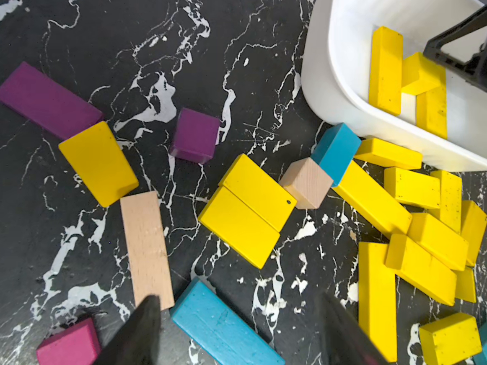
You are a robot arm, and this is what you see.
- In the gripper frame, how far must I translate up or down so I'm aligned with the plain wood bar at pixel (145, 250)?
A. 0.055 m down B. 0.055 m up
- A
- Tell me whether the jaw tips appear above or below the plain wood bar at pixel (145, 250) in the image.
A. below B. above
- A
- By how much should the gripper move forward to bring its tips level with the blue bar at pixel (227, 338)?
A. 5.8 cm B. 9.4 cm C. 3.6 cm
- A
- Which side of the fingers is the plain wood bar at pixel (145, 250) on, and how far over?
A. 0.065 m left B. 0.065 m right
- A
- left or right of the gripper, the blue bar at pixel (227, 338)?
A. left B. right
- A
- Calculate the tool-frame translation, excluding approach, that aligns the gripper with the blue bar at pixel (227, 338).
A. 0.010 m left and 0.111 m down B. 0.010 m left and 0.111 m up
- A
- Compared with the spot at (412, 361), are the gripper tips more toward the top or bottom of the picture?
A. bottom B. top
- B
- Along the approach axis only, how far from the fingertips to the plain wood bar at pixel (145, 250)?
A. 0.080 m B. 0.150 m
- A
